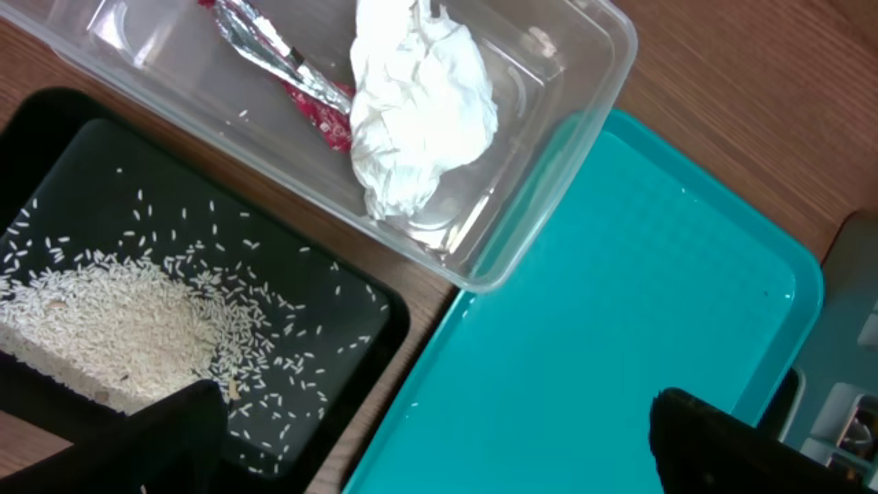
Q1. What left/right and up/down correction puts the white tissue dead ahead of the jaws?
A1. left: 1.0 cm, up: 2.6 cm

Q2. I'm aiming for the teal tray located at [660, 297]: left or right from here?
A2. right

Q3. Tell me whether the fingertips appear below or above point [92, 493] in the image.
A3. above

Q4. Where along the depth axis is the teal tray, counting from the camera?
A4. around 39.0 cm

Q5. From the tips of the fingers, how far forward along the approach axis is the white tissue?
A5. around 23.3 cm

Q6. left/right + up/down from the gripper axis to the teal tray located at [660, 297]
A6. right: 19.3 cm, down: 13.8 cm

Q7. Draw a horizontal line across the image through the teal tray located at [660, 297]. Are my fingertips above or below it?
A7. below

